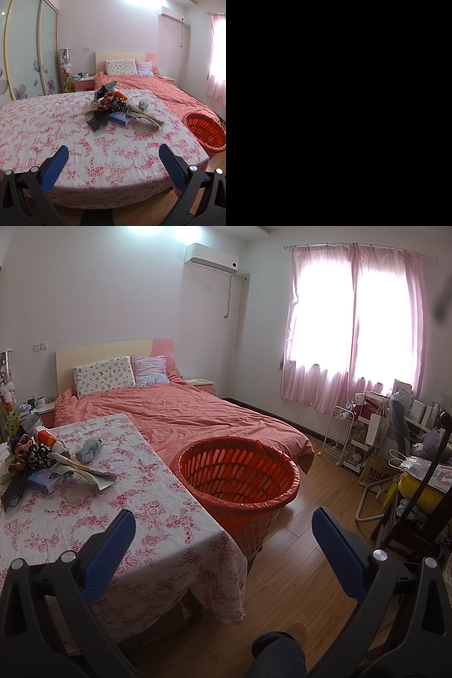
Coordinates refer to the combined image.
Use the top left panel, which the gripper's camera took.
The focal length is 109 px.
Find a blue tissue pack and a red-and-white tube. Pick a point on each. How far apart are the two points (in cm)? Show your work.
Blue tissue pack: pixel (120, 118), depth: about 37.8 cm
Red-and-white tube: pixel (121, 96), depth: about 43.8 cm
Offset in the image plane: about 8.9 cm
Depth offset = 43.8 - 37.8 = 6.0 cm
Straight-line distance = sqrt(offset in the image plane^2 + depth offset^2) = sqrt(8.9^2 + 6.0^2) = 10.7 cm
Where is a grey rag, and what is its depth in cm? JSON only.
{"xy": [143, 106], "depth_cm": 42.9}
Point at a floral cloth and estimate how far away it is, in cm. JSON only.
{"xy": [44, 126], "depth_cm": 35.6}
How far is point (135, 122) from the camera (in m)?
0.394
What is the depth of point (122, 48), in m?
2.167
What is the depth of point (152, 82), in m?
1.875
